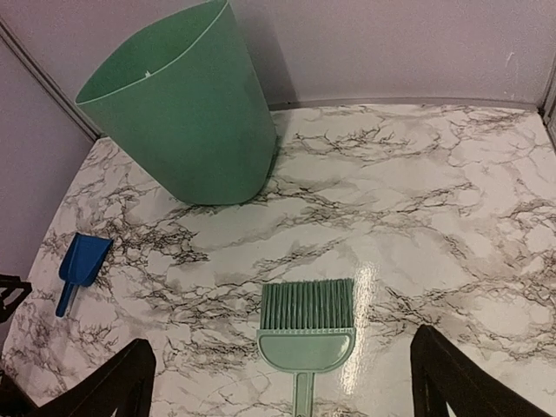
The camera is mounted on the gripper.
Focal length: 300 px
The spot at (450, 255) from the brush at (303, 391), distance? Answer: 243 mm
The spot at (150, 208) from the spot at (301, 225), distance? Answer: 299 mm
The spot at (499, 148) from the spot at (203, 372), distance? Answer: 549 mm
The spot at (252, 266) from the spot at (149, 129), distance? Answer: 226 mm
